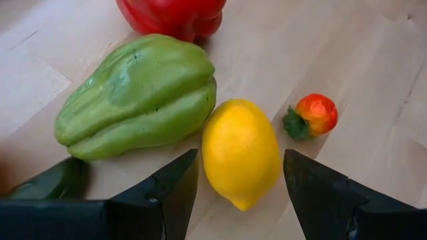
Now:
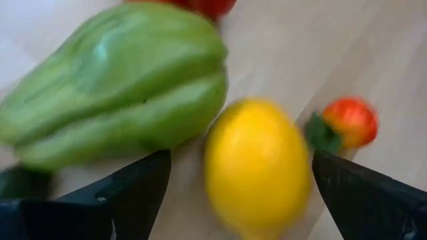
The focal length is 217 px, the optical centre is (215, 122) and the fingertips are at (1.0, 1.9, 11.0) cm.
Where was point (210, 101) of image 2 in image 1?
[203, 106]
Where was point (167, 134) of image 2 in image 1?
[174, 131]
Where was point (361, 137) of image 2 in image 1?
[324, 127]
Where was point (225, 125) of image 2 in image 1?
[216, 122]
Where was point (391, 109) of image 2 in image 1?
[357, 101]
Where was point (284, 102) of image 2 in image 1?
[267, 99]
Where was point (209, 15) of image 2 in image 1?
[202, 35]
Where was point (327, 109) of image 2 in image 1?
[299, 104]
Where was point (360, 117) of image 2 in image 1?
[322, 110]
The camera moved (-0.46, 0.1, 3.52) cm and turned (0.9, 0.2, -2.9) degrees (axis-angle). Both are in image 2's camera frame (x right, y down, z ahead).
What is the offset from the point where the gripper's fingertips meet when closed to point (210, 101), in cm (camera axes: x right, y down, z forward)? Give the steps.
Match in image 1: (203, 106)
Lens distortion: small
Without the rotation = (203, 106) rotated by (-0.9, -0.2, 2.9) degrees = (203, 109)
Disparity in y = 109 - 101 = 8 px, too small to triangulate
Depth by eye: about 9.2 cm
Right of the camera = (x - centre x) * depth / focal length = (210 - 215) * 9.2 / 217 = -0.2 cm
Down from the camera = (y - centre y) * depth / focal length = (101 - 122) * 9.2 / 217 = -0.9 cm
Offset = (right, down, depth) - fingertips = (-0.2, -0.9, 9.2) - (1.0, 1.9, 11.0) = (-1.2, -2.8, -1.8) cm
Between the fingers? no
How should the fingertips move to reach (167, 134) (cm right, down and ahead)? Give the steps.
Match in image 1: (174, 131)
Lens distortion: small
Without the rotation = (174, 131) rotated by (-0.9, -0.2, 2.9) degrees = (173, 132)
Disparity in x = 173 - 167 = 6 px, too small to triangulate
Depth by eye: about 9.3 cm
Right of the camera = (x - centre x) * depth / focal length = (167 - 215) * 9.3 / 217 = -2.1 cm
Down from the camera = (y - centre y) * depth / focal length = (134 - 122) * 9.3 / 217 = 0.5 cm
Offset = (right, down, depth) - fingertips = (-2.1, 0.5, 9.3) - (1.0, 1.9, 11.0) = (-3.1, -1.4, -1.7) cm
Between the fingers? no
